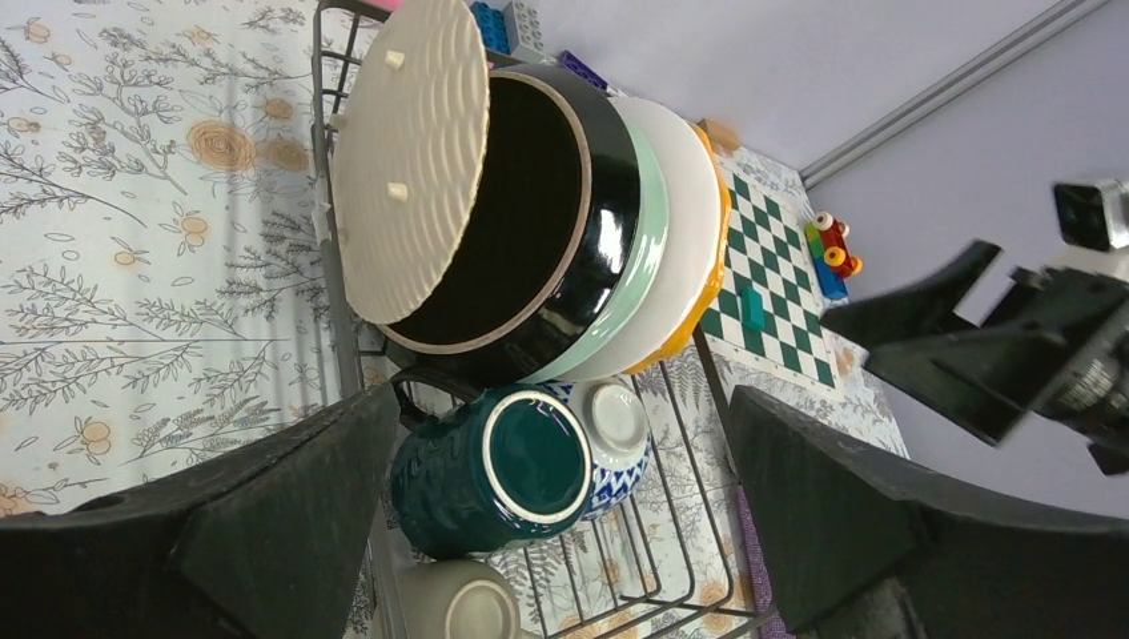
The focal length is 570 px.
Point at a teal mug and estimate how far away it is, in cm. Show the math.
Position in the image: (491, 465)
Opposite edges: (491, 390), (491, 551)
Span in the image = 551 - 390 = 161 px
Actual span ≈ 8.3 cm
Depth = focal length * actual span / span in the image = 570 * 8.3 / 161 = 29.4 cm
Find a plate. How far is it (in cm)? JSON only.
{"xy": [687, 262], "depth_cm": 32.7}
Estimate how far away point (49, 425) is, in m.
0.27
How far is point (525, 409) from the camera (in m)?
0.30
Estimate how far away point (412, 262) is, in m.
0.28
